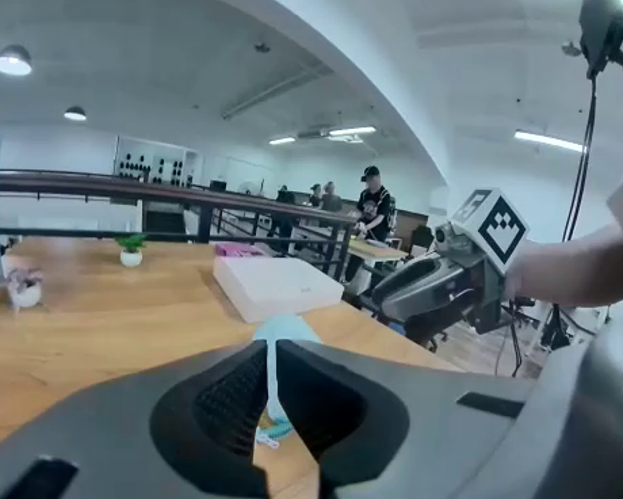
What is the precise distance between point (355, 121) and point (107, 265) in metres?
5.537

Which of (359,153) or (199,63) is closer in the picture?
(199,63)

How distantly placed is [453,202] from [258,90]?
16.272 ft

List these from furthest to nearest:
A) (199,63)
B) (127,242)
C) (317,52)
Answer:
(199,63), (317,52), (127,242)

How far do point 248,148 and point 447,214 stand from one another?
5713mm

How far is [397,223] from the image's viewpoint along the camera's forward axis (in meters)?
5.061

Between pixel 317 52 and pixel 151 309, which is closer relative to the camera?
pixel 151 309

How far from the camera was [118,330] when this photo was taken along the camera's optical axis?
0.811ft

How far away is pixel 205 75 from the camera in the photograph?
3.102 meters

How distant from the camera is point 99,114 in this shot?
114.12 inches

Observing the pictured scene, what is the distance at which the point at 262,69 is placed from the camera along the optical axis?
303.7cm

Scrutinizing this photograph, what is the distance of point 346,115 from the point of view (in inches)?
175.62

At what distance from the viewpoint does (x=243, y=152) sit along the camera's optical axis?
583.5 centimetres

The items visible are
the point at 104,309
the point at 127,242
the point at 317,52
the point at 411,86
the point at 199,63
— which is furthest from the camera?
the point at 199,63

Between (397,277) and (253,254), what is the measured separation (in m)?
0.622

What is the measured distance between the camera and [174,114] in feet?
13.800

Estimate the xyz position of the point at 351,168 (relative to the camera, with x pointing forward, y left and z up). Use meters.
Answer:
(5.527, -1.160, 2.221)

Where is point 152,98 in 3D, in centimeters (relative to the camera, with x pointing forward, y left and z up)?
(353.9, 400.2, 405.7)

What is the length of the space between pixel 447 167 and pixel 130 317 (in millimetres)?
4919

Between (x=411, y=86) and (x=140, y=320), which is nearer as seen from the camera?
(x=140, y=320)

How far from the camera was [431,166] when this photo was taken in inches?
126.21

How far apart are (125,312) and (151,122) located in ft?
21.346

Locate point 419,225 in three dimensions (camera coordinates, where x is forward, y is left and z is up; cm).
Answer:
(466.8, -252.8, 52.9)
